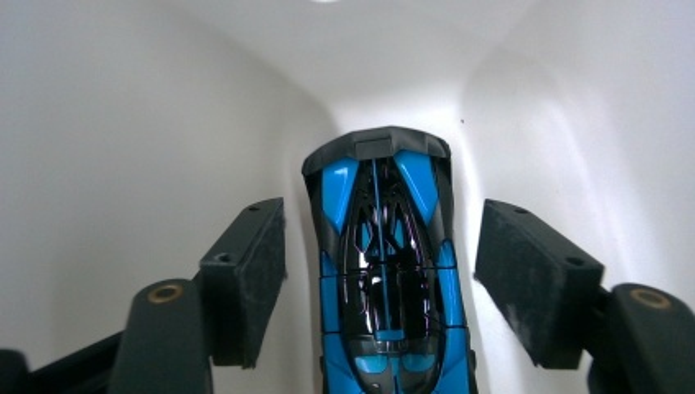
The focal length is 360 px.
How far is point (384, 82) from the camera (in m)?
0.212
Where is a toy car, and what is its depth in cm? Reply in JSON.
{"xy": [377, 173], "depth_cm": 16.1}
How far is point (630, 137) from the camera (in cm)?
18.1
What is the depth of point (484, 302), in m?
0.176
